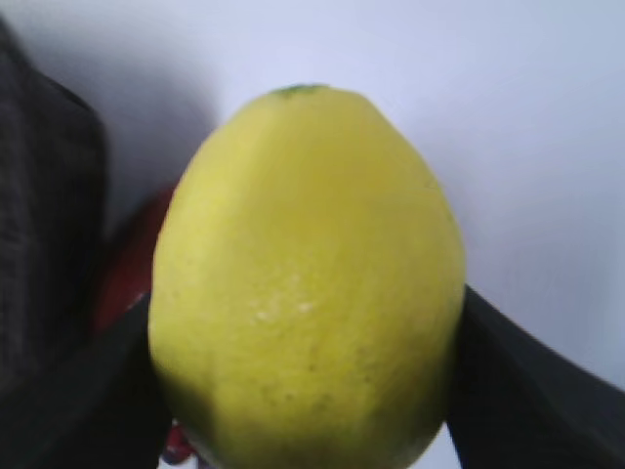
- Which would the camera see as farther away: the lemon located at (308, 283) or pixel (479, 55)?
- Pixel (479, 55).
